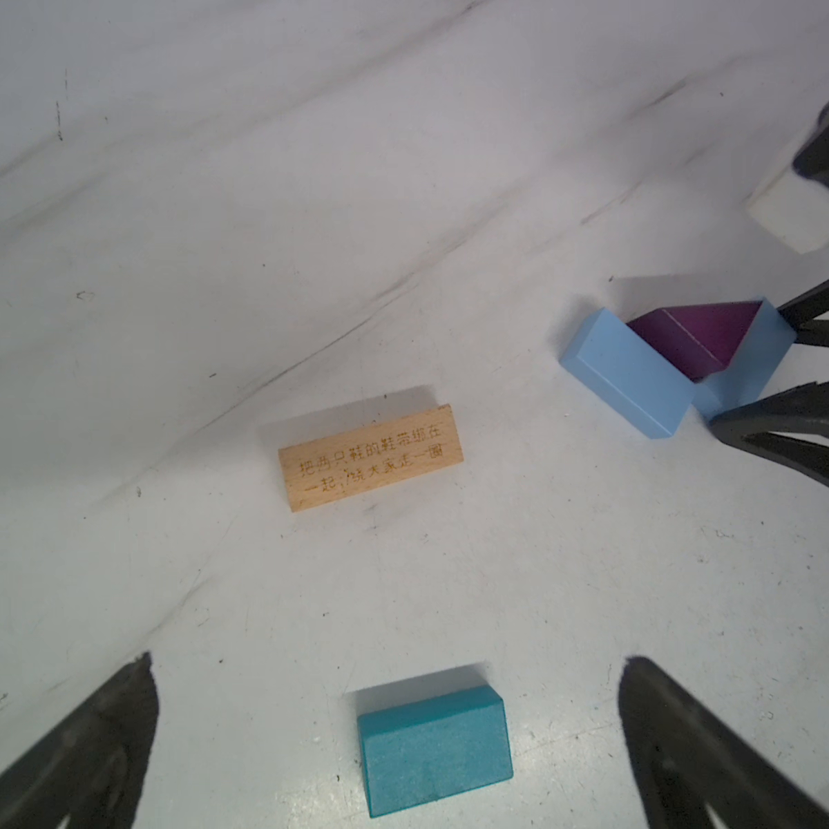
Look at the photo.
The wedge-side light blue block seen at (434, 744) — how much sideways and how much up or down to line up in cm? Move 2.6 centimetres right and 10.4 centimetres down to align with the wedge-side light blue block seen at (434, 744).
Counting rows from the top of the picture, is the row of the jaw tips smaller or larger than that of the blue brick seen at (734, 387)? The row number is larger for the jaw tips.
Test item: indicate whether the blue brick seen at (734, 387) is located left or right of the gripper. right
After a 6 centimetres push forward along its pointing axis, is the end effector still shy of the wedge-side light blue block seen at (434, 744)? No
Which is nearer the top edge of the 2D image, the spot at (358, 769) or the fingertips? The fingertips are nearer the top of the 2D image than the spot at (358, 769).
